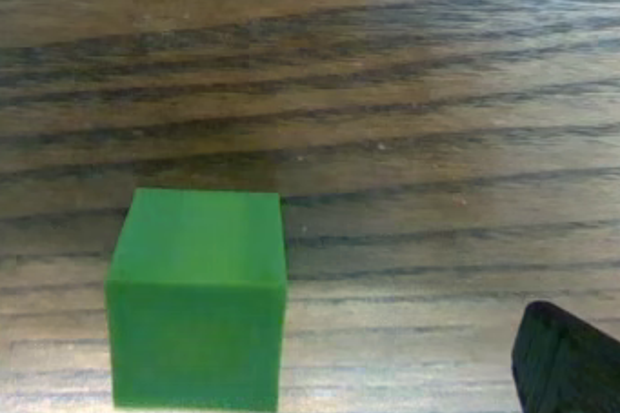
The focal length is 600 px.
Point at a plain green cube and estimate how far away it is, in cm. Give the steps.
Location: (199, 261)
Opposite edges: (192, 406), (199, 192)
Apparent size = sqrt((199 - 192)**2 + (406 - 192)**2) = 214 px
Real size ~ 3.4 cm
Depth = focal length * real size / apparent size = 600 * 3.4 / 214 = 9.5 cm
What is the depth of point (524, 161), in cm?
10.4
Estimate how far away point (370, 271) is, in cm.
11.4
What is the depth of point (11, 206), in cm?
10.8
